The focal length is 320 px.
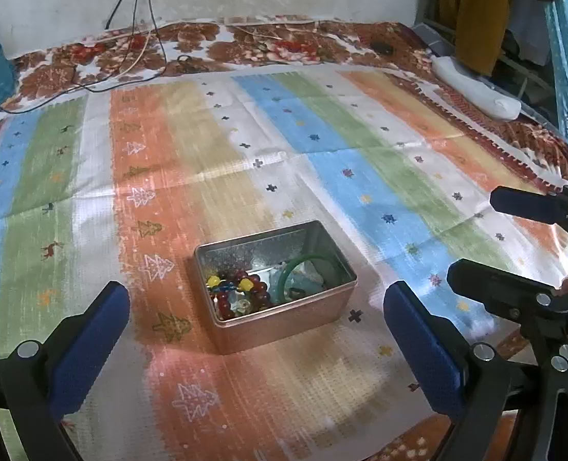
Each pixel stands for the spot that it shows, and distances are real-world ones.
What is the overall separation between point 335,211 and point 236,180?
156 millimetres

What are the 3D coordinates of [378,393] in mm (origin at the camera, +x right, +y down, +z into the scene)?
(93, 158, 267)

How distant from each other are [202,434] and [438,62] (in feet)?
4.282

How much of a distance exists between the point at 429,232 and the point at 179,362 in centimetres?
38.5

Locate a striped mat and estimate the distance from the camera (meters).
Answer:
(199, 147), 0.521 meters

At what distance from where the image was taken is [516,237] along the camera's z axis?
0.461 m

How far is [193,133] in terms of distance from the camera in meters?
0.548

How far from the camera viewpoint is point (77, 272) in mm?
317

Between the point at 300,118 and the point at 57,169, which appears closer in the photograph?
the point at 57,169

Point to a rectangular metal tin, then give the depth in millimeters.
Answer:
(276,317), 272 millimeters

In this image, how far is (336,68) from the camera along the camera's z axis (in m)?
0.895

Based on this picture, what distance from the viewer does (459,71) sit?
943mm

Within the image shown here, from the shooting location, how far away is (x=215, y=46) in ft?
2.771

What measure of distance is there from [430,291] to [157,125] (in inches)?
21.49

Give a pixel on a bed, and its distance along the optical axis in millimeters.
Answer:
(55, 65), 668 millimeters

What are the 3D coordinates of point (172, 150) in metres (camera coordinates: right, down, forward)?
(-0.191, -0.136, 0.509)

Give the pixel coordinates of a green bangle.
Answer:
(310,270)

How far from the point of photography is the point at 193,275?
13.83 inches

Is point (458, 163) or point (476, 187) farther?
point (458, 163)

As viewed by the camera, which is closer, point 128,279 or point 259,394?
point 259,394

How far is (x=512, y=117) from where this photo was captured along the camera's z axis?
2.614 ft
